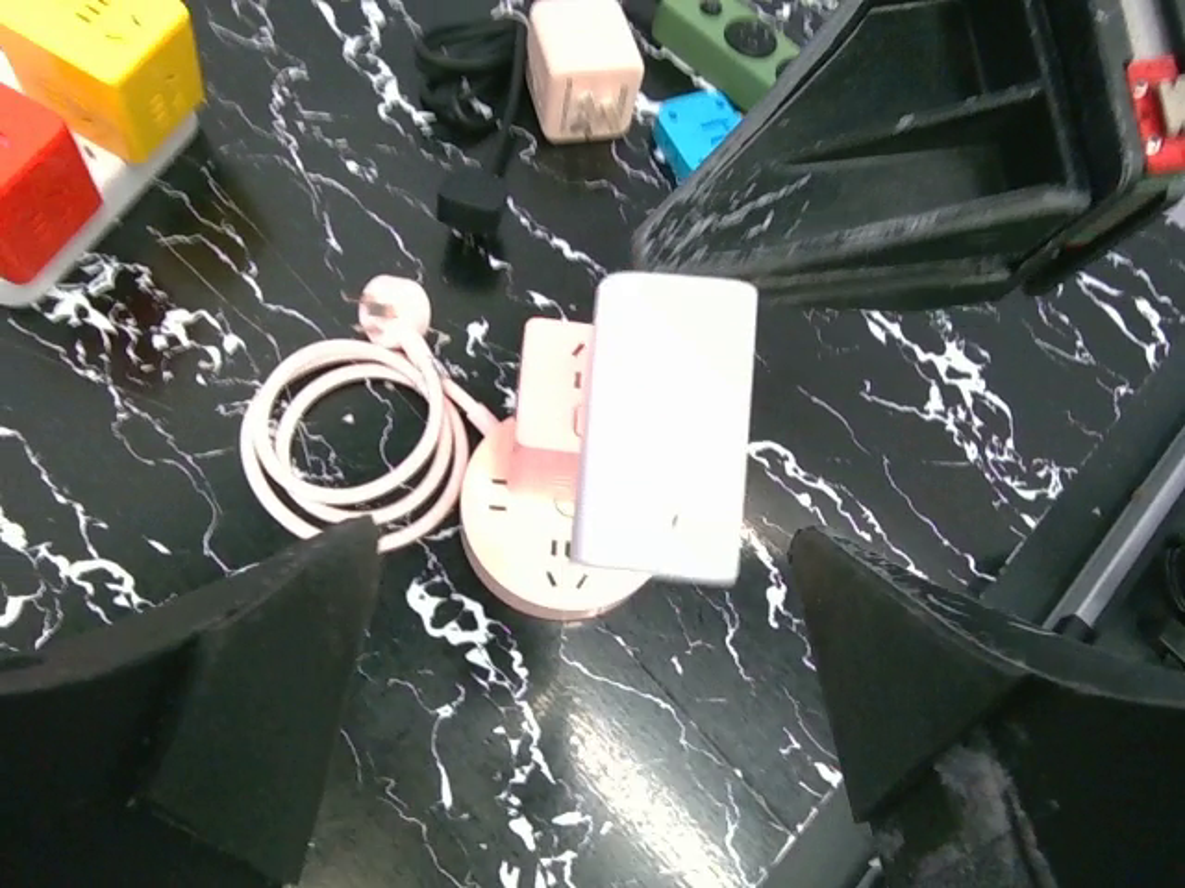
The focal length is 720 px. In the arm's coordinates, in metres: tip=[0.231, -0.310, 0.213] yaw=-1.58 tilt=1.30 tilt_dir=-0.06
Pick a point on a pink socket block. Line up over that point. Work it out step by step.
Pink socket block: at (552, 370)
Where the gripper would land: (585, 544)
Error right in the image ≈ 0.003 m
Error up in the image ≈ 0.106 m
Image right, in the arm's axes = (cos(yaw), sin(yaw)) = (cos(-1.58), sin(-1.58)) = (-0.009, -1.000)
Image up, in the arm's axes = (-sin(yaw), cos(yaw)) = (1.000, -0.009)
Move = error right × image right + error up × image up = 0.003 × (-0.009, -1.000) + 0.106 × (1.000, -0.009) = (0.106, -0.004) m
Goal = tip + move = (0.231, -0.310) + (0.106, -0.004) = (0.337, -0.314) m
Length of the move = √(0.106² + (-0.004)²) = 0.106 m
Lined up already (within 0.02 m)? 0.106 ≥ 0.02, so no
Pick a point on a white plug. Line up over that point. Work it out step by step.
White plug: at (586, 65)
Where the gripper would land: (585, 544)
Error right in the image ≈ 0.018 m
Error up in the image ≈ 0.321 m
Image right, in the arm's axes = (cos(yaw), sin(yaw)) = (cos(-1.58), sin(-1.58)) = (-0.009, -1.000)
Image up, in the arm's axes = (-sin(yaw), cos(yaw)) = (1.000, -0.009)
Move = error right × image right + error up × image up = 0.018 × (-0.009, -1.000) + 0.321 × (1.000, -0.009) = (0.321, -0.021) m
Goal = tip + move = (0.231, -0.310) + (0.321, -0.021) = (0.552, -0.331) m
Length of the move = √(0.321² + (-0.021)²) = 0.322 m
Lined up already (within 0.02 m)? 0.322 ≥ 0.02, so no
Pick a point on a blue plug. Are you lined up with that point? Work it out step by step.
Blue plug: at (693, 124)
Where the gripper would land: (585, 544)
Error right in the image ≈ 0.092 m
Error up in the image ≈ 0.332 m
Image right, in the arm's axes = (cos(yaw), sin(yaw)) = (cos(-1.58), sin(-1.58)) = (-0.009, -1.000)
Image up, in the arm's axes = (-sin(yaw), cos(yaw)) = (1.000, -0.009)
Move = error right × image right + error up × image up = 0.092 × (-0.009, -1.000) + 0.332 × (1.000, -0.009) = (0.331, -0.095) m
Goal = tip + move = (0.231, -0.310) + (0.331, -0.095) = (0.562, -0.405) m
Length of the move = √(0.331² + (-0.095)²) = 0.344 m
Lined up (within 0.02 m)? 0.344 ≥ 0.02, so no
